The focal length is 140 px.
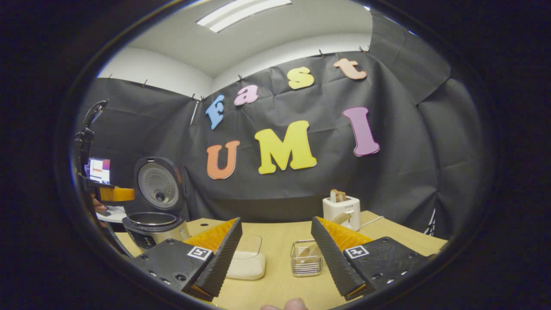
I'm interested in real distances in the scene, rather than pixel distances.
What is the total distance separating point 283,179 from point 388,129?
0.704 m

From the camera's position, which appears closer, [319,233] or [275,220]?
[319,233]

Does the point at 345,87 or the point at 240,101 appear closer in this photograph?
the point at 345,87

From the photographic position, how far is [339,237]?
0.096 metres

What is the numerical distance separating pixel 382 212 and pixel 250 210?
816 millimetres

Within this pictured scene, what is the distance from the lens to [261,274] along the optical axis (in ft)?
0.821

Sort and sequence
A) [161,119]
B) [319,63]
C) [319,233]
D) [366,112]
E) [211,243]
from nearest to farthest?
[211,243], [319,233], [366,112], [319,63], [161,119]

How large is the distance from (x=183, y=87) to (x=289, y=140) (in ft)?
5.835

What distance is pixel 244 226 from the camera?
2.602 ft

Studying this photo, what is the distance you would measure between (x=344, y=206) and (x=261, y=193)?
50.8 cm

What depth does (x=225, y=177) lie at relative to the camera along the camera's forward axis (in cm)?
98.1

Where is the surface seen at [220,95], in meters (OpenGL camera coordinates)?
(-0.536, 0.829, -1.188)

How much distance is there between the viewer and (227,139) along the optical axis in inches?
40.85

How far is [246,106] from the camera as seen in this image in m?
1.009

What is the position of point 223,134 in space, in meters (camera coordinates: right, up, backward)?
(-0.408, 0.305, -1.067)

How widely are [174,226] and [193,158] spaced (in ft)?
3.272

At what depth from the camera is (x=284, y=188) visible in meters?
0.803

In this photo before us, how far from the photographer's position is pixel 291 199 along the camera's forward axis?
0.778 m

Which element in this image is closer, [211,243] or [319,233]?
[211,243]

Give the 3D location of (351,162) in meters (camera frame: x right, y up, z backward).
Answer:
(0.408, 0.029, -0.669)

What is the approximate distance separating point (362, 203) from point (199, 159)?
4.195ft

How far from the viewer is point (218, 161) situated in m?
1.030

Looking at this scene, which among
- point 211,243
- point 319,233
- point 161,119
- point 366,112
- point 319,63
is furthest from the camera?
point 161,119
